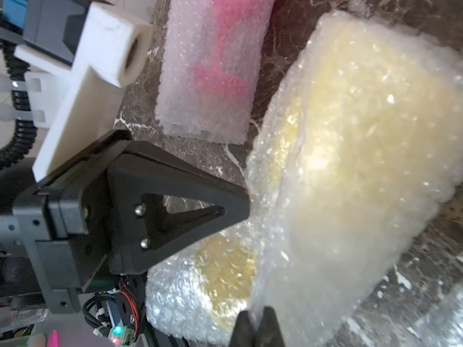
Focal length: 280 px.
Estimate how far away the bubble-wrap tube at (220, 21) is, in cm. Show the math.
Actual size ≈ 8.9 cm
Edge pixels: (169, 11), (265, 30)
Apparent size = √((265 - 169)² + (30 - 11)²) = 98 px
Depth = focal length · actual size / apparent size = 280 · 8.9 / 98 = 25.4 cm
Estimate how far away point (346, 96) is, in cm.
12.0
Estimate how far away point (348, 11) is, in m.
0.23
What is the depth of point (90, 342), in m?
0.46
